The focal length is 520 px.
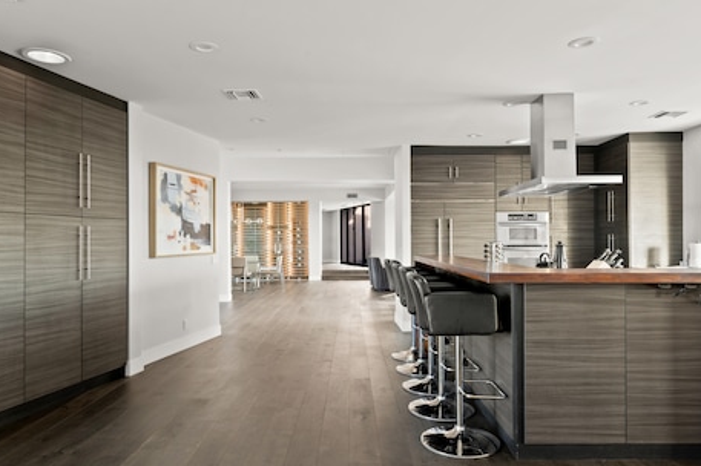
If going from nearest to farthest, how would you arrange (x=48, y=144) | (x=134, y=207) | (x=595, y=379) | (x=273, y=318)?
(x=595, y=379), (x=48, y=144), (x=134, y=207), (x=273, y=318)

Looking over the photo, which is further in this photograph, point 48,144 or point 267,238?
point 267,238

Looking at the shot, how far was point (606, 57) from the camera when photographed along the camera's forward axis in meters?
3.64

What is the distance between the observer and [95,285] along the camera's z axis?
4.45 m

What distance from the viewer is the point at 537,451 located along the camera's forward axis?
2.94 meters

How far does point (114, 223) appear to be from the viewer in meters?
4.71

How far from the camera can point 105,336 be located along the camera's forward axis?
14.9ft

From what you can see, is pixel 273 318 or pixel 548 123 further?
pixel 273 318

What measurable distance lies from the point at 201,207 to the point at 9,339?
9.23 ft

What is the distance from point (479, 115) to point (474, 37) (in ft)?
7.07

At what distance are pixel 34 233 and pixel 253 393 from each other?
6.57ft

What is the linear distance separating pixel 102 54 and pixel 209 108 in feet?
4.78

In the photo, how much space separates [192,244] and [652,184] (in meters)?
5.49

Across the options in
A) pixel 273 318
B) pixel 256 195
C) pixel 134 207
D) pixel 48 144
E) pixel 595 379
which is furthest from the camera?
pixel 256 195

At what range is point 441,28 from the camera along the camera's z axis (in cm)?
314

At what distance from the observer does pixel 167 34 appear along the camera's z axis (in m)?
3.24

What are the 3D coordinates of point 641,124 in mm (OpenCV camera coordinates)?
(3252, -1204, 5813)

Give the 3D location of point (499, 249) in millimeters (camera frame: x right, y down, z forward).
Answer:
(1177, 129, 4125)

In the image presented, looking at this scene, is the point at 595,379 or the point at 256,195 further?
the point at 256,195

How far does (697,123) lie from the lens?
5.80 meters

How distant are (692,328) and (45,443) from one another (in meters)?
3.89

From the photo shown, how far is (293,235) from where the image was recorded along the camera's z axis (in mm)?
13790

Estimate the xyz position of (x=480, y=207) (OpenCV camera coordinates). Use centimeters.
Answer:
(175, -34, 700)
